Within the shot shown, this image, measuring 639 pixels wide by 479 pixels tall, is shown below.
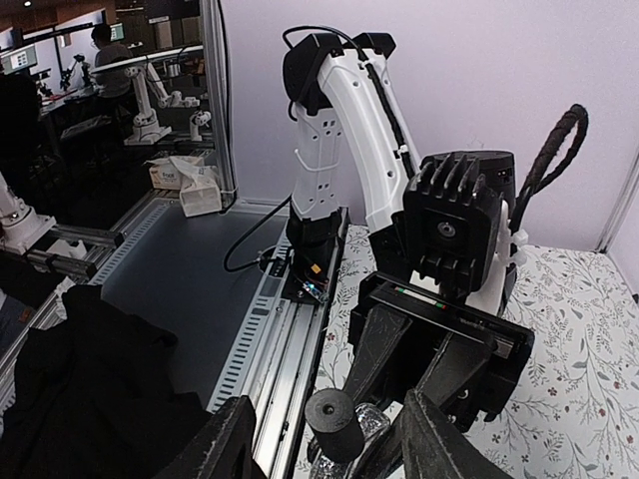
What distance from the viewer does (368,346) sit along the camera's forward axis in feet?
0.483

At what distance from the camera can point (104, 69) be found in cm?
78.3

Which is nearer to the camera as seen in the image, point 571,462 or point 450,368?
point 450,368

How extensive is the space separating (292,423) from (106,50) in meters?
3.324

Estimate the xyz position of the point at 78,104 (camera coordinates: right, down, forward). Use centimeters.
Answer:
(-251.3, -138.4, 271.8)

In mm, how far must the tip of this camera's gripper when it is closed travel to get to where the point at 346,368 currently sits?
410

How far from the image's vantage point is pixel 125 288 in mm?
594

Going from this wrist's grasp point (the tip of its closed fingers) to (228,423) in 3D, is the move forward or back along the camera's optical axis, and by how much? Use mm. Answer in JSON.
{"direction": "back", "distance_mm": 17}

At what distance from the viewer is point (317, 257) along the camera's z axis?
1.996 feet

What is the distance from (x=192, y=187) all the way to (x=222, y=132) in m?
0.148

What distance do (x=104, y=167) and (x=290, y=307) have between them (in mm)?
3157

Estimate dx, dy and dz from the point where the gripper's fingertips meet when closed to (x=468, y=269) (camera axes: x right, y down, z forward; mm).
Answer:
(56, -40, 30)

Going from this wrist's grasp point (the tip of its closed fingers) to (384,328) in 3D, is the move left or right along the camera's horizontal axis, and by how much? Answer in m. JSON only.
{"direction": "right", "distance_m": 0.028}

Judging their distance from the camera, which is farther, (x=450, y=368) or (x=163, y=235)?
(x=163, y=235)

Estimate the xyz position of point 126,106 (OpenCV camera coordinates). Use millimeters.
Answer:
(-1930, -1305, 2826)

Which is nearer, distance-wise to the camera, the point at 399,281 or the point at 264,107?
the point at 399,281

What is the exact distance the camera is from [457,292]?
0.541 ft

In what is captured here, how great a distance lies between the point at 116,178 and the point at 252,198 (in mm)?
2671

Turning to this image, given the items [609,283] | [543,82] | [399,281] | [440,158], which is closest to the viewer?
[440,158]

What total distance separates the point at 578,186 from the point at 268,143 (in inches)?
29.90

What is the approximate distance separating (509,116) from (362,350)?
67.4cm

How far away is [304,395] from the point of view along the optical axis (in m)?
0.441

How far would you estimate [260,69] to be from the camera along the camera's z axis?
653mm

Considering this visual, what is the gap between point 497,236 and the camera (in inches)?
4.65

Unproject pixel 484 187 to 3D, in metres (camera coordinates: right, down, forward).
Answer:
(0.056, -0.017, 0.106)

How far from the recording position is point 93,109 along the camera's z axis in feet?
9.153

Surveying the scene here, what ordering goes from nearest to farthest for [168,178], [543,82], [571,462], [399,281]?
1. [399,281]
2. [571,462]
3. [543,82]
4. [168,178]
